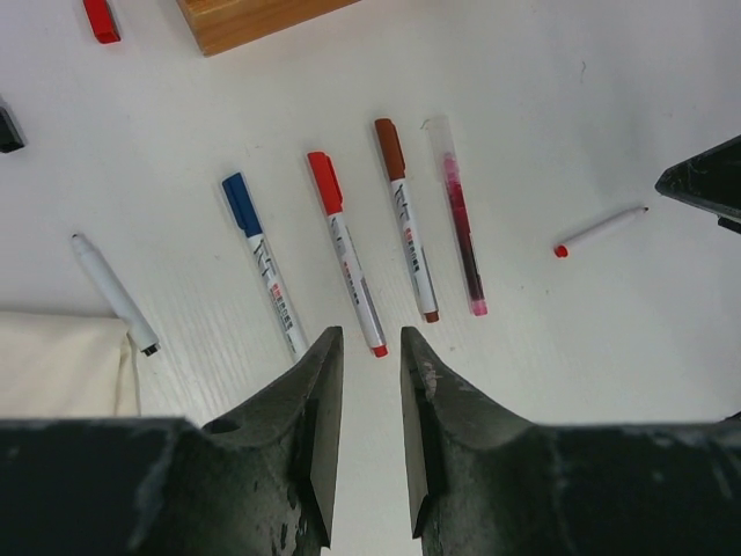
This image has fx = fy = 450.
Reading the objects left to right like words in a sentence, does the blue-capped white pen @ x=235, y=188 come before or after the plain white pen @ x=90, y=260? Answer: After.
Would the blue-capped white pen @ x=235, y=188 have to shift left in the image to move horizontally toward the brown-capped pen @ x=384, y=126? Answer: No.
Suppose the image is rotated so its right edge becomes the top edge. Would the brown-capped pen @ x=384, y=126 be above or below the red plastic cap @ x=101, y=26? Answer: Above.
Would the red plastic cap @ x=101, y=26 be left of centre in a horizontally flipped copy of this image? Answer: No.
